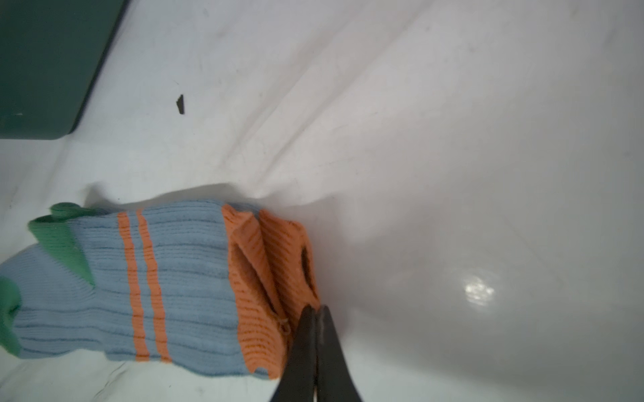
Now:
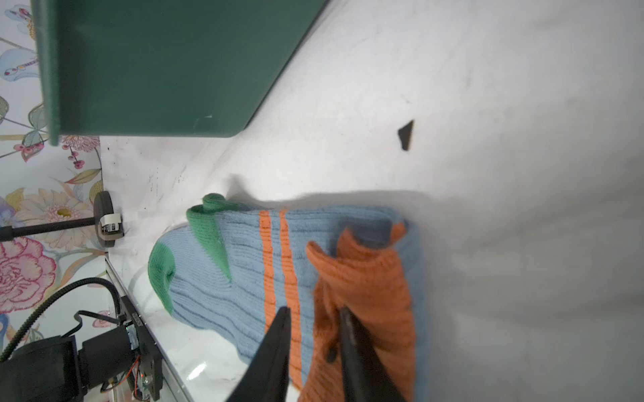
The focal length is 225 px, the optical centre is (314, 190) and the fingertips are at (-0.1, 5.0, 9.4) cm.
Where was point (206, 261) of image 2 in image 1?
[63, 276]
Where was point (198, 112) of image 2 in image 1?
[6, 110]
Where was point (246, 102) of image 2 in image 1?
[64, 102]
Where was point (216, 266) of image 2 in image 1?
[76, 277]
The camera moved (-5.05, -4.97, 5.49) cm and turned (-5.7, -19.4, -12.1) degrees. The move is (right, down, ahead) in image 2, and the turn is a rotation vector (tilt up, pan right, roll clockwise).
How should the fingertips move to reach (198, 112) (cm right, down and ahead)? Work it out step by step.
Same point in image 1: (6, 110)
Lens distortion: small
Corrected for the turn = (6, 110) rotated by (5.7, 19.4, 12.1) degrees = (169, 70)
Disparity in y = 70 - 112 = -42 px
Pixels from centre = 70 - 190 = -120 px
Depth = (focal length * move down - pixels from centre * move ahead) / disparity = (225 * (-4.97) - (-120) * 5.49) / (-42) = (-1118.25 - (-658.8)) / (-42) = -459.45 / (-42) = 10.9 cm
Right of the camera ≈ -5.5 cm
Down from the camera ≈ -3.6 cm
Offset = (right, down, depth) - fingertips = (-5.5, -3.6, 10.9) - (-0.1, 5.0, 9.4) = (-5.4, -8.6, 1.5) cm
Would closing now pinch that exact spot? no
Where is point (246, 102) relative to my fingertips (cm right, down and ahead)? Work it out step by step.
Same point in image 1: (64, 102)
Lens distortion: small
Corrected for the turn = (64, 102) rotated by (5.7, 19.4, 12.1) degrees = (203, 65)
Disparity in x = 203 - 246 = -43 px
Pixels from centre = 203 - 314 = -111 px
Depth = (focal length * move right - pixels from centre * move ahead) / disparity = (225 * (-5.05) - (-111) * 5.49) / (-43) = (-1136.25 - (-609.39)) / (-43) = -526.86 / (-43) = 12.3 cm
Right of the camera ≈ -3.7 cm
Down from the camera ≈ -4.5 cm
Offset = (right, down, depth) - fingertips = (-3.7, -4.5, 12.3) - (-0.1, 5.0, 9.4) = (-3.6, -9.5, 2.9) cm
Would closing now pinch that exact spot? no
